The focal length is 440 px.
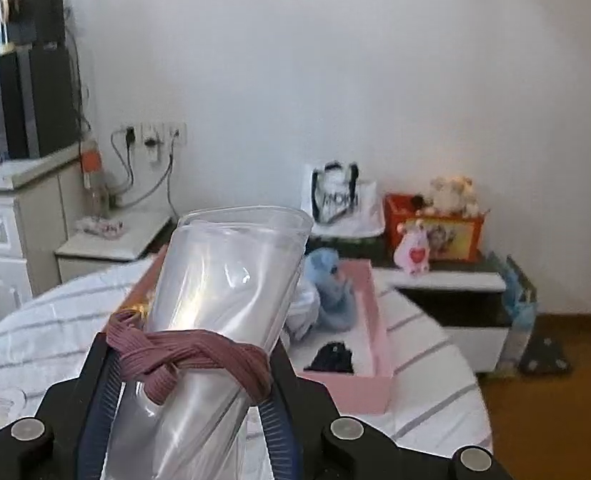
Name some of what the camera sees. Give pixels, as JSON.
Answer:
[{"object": "purple band", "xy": [189, 354]}, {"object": "clear plastic bag", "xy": [224, 318]}]

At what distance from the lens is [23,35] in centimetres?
140.0

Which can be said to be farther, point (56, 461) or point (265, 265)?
point (265, 265)

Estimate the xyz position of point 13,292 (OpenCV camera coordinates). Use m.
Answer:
(-1.024, 0.201, 1.373)

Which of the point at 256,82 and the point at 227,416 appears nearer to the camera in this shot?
the point at 227,416

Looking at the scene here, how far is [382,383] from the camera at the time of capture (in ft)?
1.200

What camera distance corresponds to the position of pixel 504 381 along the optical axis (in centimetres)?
147.9

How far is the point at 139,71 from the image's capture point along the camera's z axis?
1.688m

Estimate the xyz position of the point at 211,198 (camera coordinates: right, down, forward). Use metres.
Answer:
(-0.360, -0.182, 1.880)

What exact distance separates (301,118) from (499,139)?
88.1 centimetres

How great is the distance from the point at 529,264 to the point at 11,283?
2.266 metres

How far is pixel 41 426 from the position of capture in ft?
0.223

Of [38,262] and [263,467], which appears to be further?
[38,262]

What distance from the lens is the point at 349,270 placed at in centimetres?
57.8

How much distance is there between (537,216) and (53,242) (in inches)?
82.77

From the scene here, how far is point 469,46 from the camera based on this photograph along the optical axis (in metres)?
1.619

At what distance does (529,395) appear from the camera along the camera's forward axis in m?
1.402

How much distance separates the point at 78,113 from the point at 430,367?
1.802 metres
